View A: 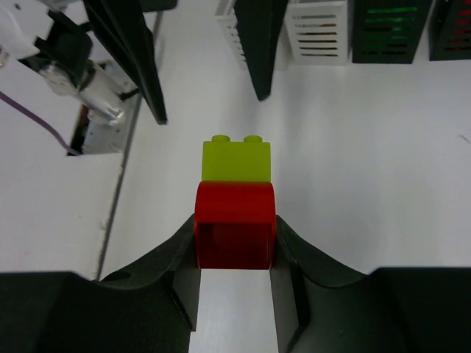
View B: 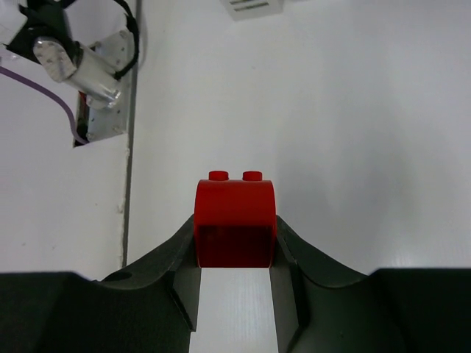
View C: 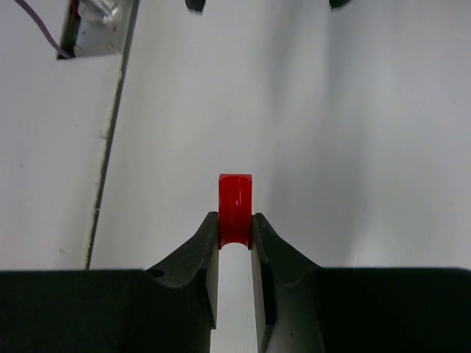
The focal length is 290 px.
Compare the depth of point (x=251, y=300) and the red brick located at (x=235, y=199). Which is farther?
Point (x=251, y=300).

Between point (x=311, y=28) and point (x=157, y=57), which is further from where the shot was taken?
Point (x=157, y=57).

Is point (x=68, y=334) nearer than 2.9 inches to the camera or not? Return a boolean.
True

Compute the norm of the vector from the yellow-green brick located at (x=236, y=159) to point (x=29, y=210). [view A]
20.8 inches.

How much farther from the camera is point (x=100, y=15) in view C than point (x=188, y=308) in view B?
13.1 inches.

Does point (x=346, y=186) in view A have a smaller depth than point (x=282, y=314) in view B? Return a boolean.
False

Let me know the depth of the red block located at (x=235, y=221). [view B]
4.4 inches.

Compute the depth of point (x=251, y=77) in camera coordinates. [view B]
15.3 inches.

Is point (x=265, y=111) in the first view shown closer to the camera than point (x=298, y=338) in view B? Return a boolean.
False

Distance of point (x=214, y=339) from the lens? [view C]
12.3 inches.

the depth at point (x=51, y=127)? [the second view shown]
21.7 inches.

